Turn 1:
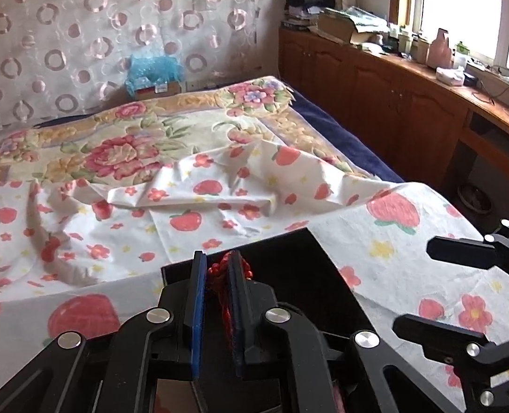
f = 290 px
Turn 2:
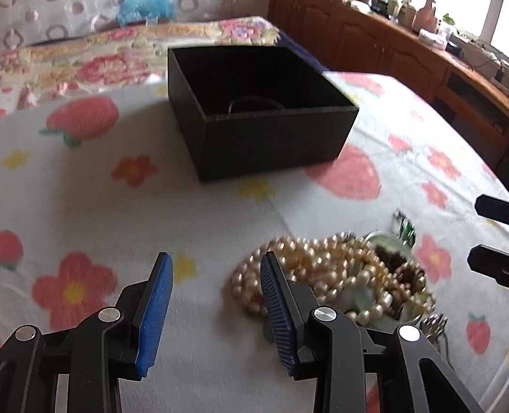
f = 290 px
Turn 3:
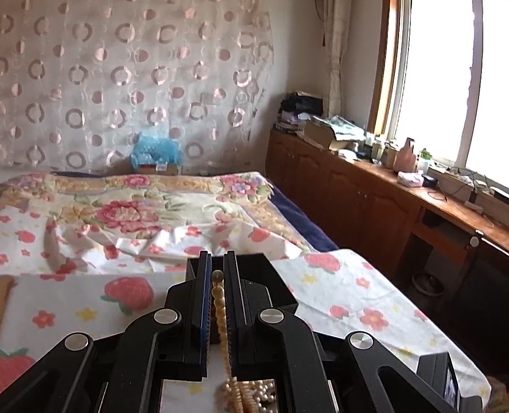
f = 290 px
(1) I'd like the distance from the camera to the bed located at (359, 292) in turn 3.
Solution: The camera sees the bed located at (359, 292) in turn 3 at a depth of 51 centimeters.
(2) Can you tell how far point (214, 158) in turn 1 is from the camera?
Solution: As far as I can tell, point (214, 158) in turn 1 is 90 centimeters from the camera.
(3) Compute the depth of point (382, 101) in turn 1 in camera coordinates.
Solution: Point (382, 101) in turn 1 is at a depth of 136 centimeters.
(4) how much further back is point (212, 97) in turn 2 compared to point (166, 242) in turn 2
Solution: Measured from the camera, point (212, 97) in turn 2 sits behind point (166, 242) in turn 2 by 10 centimeters.
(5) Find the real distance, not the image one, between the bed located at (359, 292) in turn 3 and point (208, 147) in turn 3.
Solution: Straight-line distance, the bed located at (359, 292) in turn 3 to point (208, 147) in turn 3: 194 centimeters.
